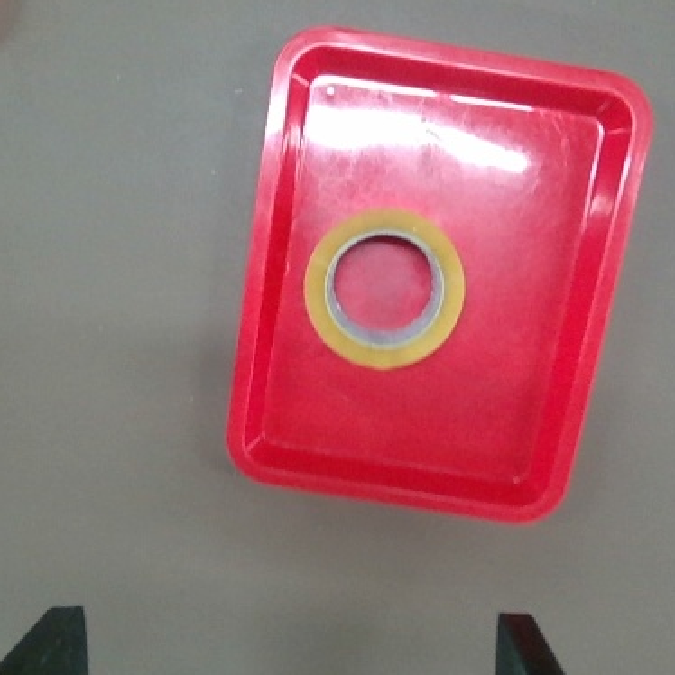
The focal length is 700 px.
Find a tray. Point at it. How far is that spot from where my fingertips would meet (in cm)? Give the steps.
Where the fingertips would meet: at (297, 628), depth ~ 16.4 cm
Tray: at (518, 410), depth ~ 55.3 cm
Ahead = object depth - fingertip depth = 55.3 - 16.4 = 38.9 cm
Right of the fingertips ~ 14.9 cm
Down from the fingertips ~ -3.1 cm
Distance = sqrt(ahead**2 + right**2 + down**2) = sqrt(38.9**2 + 14.9**2 + (-3.1)**2) = 41.8 cm
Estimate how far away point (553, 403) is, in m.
0.543
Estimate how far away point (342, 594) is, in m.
0.592
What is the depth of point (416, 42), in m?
0.475
